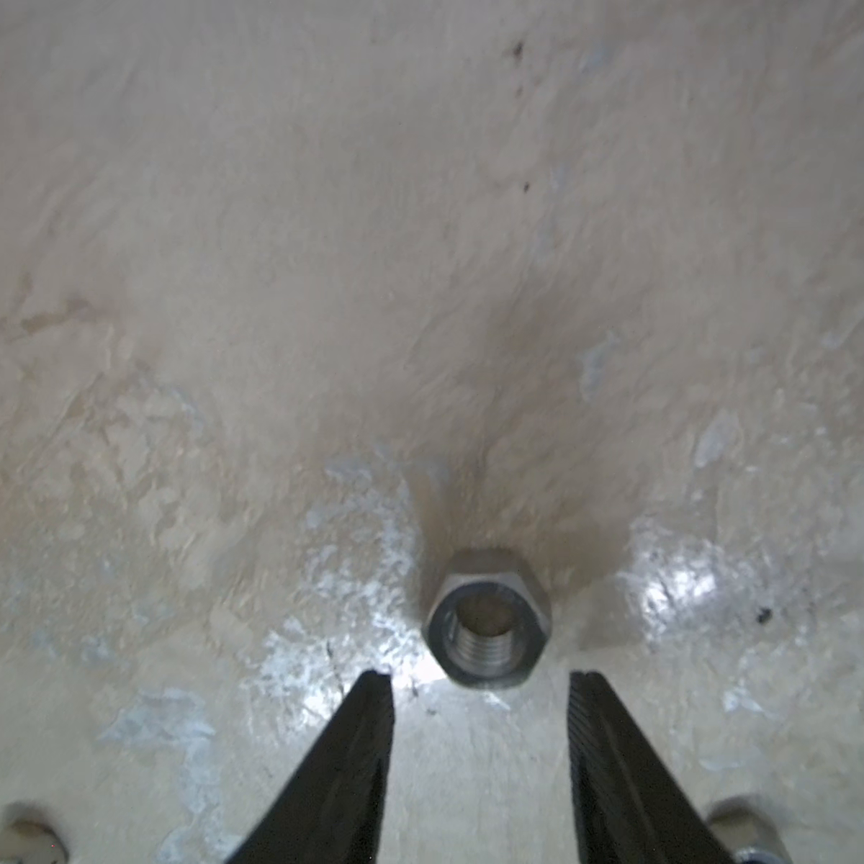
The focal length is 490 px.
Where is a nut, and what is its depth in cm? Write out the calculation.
Pixel: (490, 610)
Edges: (464, 684), (516, 553)
Size in pixels = sqrt((516 - 464)^2 + (684 - 553)^2) = 141 px
Real size ≈ 2.8 cm
Depth = focal length * real size / size in pixels = 490 * 2.8 / 141 = 9.7 cm
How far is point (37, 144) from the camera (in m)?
0.10
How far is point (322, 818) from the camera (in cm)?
6.1
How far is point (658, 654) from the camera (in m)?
0.11
